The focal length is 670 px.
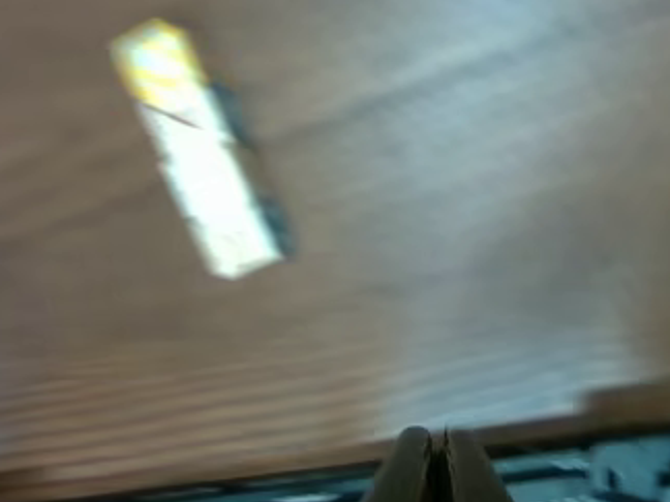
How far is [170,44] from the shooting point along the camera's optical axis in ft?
1.063

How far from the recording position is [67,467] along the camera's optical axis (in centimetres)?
41.7

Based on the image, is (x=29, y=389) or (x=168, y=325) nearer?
(x=168, y=325)

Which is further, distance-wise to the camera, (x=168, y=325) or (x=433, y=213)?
(x=168, y=325)

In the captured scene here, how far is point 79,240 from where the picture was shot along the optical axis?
39.0 centimetres

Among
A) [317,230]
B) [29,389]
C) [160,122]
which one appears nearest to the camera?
[160,122]

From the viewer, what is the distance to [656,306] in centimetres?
31.6

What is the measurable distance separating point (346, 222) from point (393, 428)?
114 mm

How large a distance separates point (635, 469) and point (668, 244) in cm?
11.1

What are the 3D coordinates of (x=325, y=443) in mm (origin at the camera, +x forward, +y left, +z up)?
(374, 3, -104)

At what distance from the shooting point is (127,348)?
0.394 meters

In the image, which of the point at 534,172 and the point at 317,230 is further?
the point at 317,230

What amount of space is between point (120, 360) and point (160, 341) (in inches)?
1.04

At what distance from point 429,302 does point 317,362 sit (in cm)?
6.9

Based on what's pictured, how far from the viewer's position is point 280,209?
0.358 m

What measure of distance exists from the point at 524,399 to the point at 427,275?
0.082m

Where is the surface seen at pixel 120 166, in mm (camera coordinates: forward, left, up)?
(376, 112, 46)

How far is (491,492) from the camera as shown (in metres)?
0.072

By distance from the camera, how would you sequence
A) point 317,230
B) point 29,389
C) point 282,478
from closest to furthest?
point 317,230, point 282,478, point 29,389

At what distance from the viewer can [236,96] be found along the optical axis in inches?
13.91

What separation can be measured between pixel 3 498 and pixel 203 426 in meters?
0.136

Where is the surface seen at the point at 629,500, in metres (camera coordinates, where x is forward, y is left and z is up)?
(0.316, -0.145, -0.123)

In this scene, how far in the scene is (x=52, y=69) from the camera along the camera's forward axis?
14.83 inches
